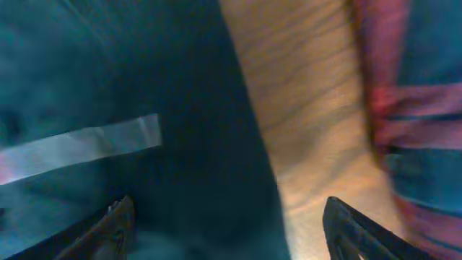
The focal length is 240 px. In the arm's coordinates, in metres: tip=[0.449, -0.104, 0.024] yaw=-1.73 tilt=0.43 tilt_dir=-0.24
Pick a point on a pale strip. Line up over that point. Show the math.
Pale strip: pixel (79, 150)
Spot straight below the gripper: (226, 193)
Error right in the picture ≈ -0.077 m
Error up in the picture ≈ 0.023 m
Picture right, in the arm's axes = (cos(yaw), sin(yaw)) = (cos(-1.73), sin(-1.73)) = (-0.159, -0.987)
Picture up, in the arm's axes = (-sin(yaw), cos(yaw)) = (0.987, -0.159)
Move = error right × picture right + error up × picture up = -0.077 × (-0.159, -0.987) + 0.023 × (0.987, -0.159) = (0.035, 0.072) m
New position = tip + move = (0.449, -0.104) + (0.035, 0.072) = (0.484, -0.032) m
Distance to move = √(0.035² + 0.072²) = 0.080 m
Lined up already (within 0.02 m)? 0.080 ≥ 0.02, so no
